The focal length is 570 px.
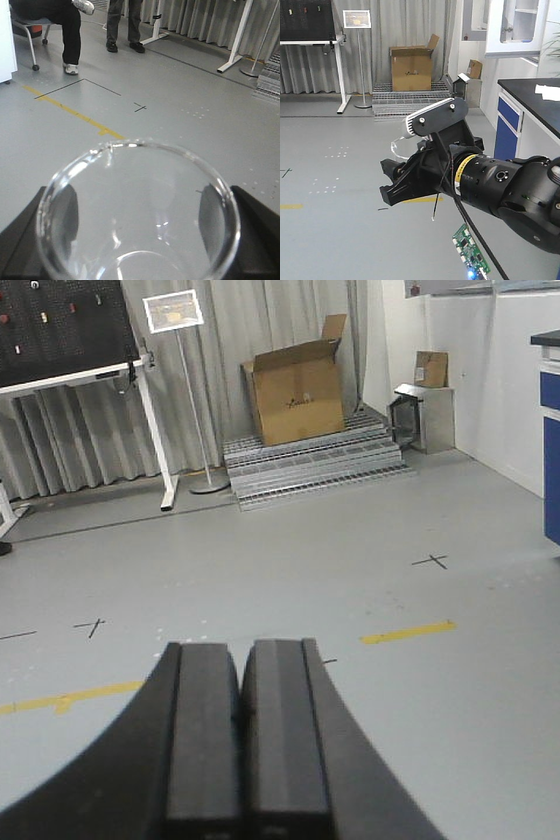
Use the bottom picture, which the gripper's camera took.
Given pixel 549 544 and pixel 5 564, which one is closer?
pixel 549 544

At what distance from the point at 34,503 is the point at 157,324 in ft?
5.218

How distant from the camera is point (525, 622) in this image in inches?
70.12

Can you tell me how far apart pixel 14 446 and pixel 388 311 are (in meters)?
2.619

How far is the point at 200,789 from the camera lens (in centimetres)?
8.2

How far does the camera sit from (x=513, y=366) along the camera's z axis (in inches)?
102.88

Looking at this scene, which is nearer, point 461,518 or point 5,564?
point 461,518

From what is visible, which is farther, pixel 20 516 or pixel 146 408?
pixel 20 516

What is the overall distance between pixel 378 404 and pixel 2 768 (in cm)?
331.8

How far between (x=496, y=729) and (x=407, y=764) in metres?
0.232

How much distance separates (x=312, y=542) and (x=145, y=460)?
6.075ft

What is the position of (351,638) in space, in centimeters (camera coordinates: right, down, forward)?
(22.2, 24.5, 183.5)

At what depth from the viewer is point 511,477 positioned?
2879mm

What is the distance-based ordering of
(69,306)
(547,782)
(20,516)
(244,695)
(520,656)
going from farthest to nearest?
(20,516) > (69,306) > (520,656) > (547,782) > (244,695)

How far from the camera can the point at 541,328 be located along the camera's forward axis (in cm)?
230.6

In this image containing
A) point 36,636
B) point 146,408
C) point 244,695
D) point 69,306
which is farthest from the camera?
point 146,408

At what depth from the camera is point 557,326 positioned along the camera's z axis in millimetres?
2187

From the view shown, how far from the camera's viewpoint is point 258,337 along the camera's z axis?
12.418 ft

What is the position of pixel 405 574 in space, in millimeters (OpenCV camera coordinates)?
(460, 53, 2169)

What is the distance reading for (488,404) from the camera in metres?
2.961

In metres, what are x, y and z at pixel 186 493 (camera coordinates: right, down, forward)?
(-0.587, -0.412, 3.555)

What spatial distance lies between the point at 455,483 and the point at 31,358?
2304 mm

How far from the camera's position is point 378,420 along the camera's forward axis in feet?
11.608
